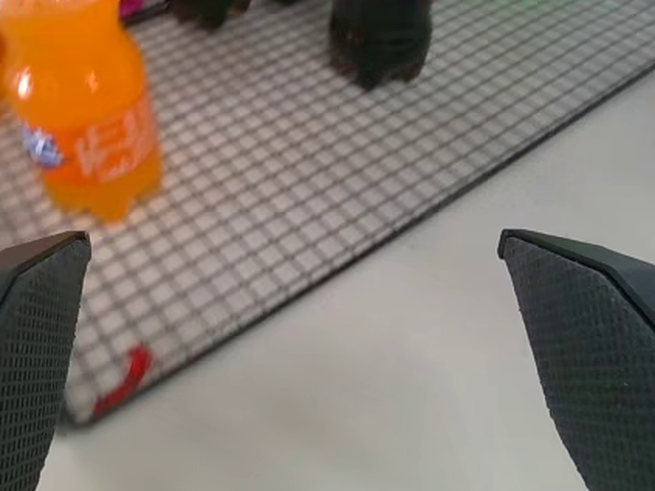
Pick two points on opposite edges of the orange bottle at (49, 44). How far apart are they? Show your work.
True size ≈ 4.8 cm
Edge pixels: (6, 58), (119, 22)
Size in pixels = sqrt((119 - 6)^2 + (58 - 22)^2) = 119 px
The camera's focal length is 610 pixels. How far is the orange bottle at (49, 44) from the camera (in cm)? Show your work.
Distance from the camera = focal length * true size / size in pixels = 610 * 4.8 / 119 = 24.6 cm
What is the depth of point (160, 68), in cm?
39.7
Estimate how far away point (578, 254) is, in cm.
8.4
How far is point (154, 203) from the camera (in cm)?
31.4
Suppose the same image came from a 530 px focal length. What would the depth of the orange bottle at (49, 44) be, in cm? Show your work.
Distance from the camera = focal length * true size / size in pixels = 530 * 4.8 / 119 = 21.4 cm
